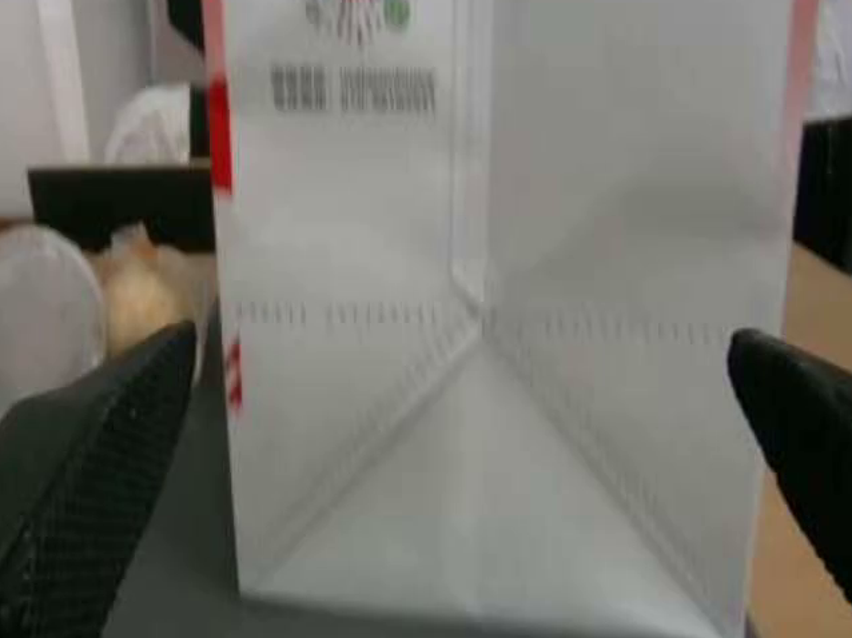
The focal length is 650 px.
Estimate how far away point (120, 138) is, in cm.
75.6
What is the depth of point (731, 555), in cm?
22.4
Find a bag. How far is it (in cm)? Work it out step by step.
Location: (510, 56)
Endpoints: (218, 242), (788, 242)
Size in the image = 788 - 218 = 570 px
True size ≈ 18.8 cm
Distance from the camera = focal length · true size / size in the image = 650 · 18.8 / 570 = 21.4 cm
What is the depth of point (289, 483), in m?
0.247
